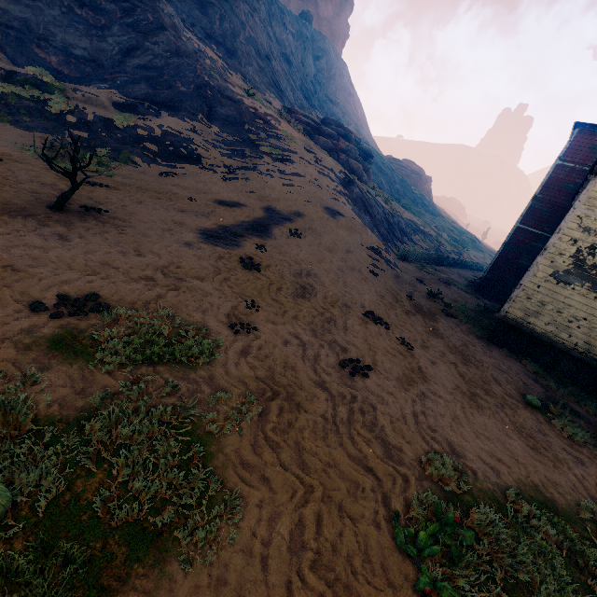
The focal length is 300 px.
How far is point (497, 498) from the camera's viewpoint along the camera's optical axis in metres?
4.09

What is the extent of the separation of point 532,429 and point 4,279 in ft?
32.6

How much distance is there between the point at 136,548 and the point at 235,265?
22.0 ft

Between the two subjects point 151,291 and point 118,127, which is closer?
point 151,291

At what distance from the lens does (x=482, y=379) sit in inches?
304

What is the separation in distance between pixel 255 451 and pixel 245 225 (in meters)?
9.35

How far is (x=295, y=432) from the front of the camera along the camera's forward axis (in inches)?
150

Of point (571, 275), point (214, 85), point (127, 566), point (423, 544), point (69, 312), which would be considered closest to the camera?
point (127, 566)

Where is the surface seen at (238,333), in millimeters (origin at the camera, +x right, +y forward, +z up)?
(-1080, 5359, -628)

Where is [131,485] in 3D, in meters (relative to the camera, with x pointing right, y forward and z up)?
(-1.44, 2.56, -1.61)

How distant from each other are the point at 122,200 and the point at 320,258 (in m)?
7.05

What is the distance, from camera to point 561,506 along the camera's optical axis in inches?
176

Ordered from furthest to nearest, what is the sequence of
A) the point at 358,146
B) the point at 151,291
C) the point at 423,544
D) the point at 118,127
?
the point at 358,146
the point at 118,127
the point at 151,291
the point at 423,544

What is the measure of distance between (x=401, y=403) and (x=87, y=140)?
56.9 ft

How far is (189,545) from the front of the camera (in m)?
2.38

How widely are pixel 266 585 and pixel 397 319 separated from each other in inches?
317

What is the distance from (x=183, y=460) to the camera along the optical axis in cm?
296

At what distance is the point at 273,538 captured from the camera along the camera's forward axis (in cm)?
264

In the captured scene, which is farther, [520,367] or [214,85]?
[214,85]

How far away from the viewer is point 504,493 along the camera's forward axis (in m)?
4.23

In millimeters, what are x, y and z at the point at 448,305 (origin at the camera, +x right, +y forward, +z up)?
(7045, 14047, -329)

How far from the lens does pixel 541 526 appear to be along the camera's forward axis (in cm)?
385

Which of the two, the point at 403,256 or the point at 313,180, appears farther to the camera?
the point at 403,256
